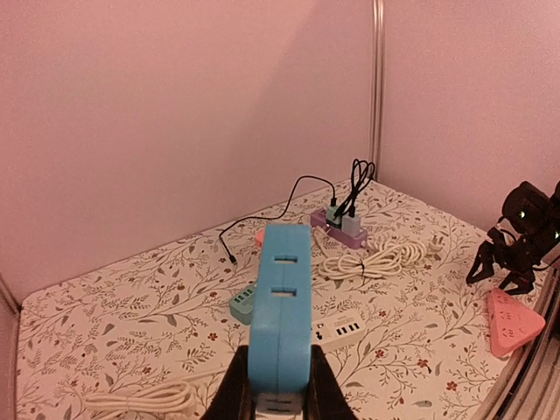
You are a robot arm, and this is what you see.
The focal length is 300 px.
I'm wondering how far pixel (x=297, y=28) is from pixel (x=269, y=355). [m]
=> Approx. 0.793 m.
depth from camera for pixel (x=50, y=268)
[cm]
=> Approx. 55.3 cm.
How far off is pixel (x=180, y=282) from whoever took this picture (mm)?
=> Approx. 594 mm.
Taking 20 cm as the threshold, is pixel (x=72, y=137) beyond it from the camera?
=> Yes.
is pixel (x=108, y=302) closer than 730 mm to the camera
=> Yes.
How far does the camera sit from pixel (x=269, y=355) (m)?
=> Approx. 0.072 m.
